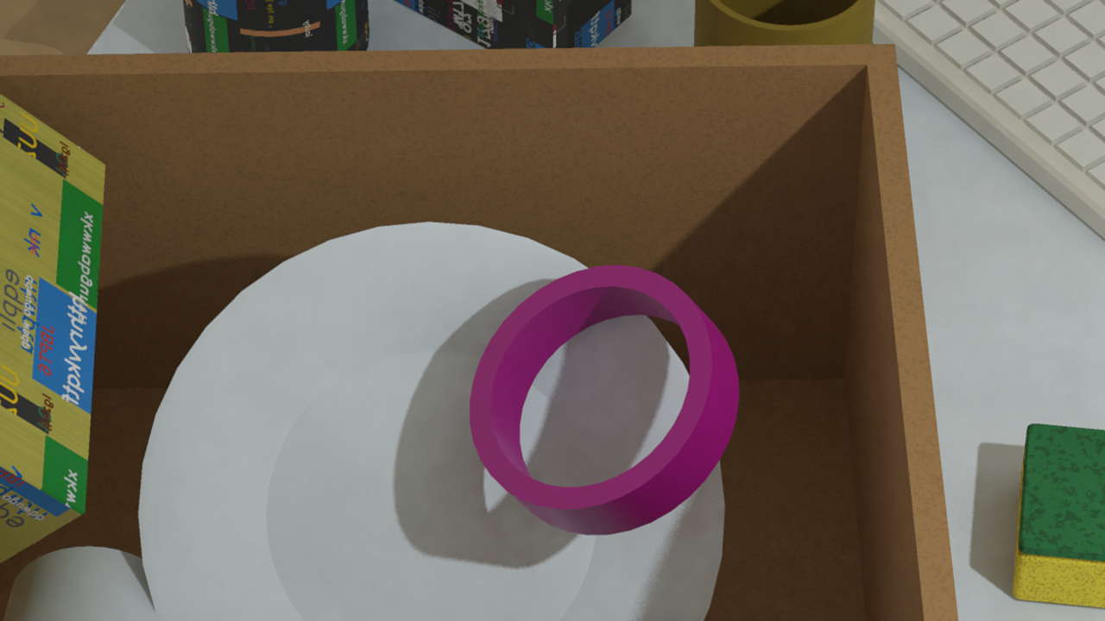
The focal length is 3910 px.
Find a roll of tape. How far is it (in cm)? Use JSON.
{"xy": [542, 338], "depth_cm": 138.4}
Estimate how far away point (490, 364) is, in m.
1.373
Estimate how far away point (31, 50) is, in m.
2.564
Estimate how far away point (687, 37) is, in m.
1.671
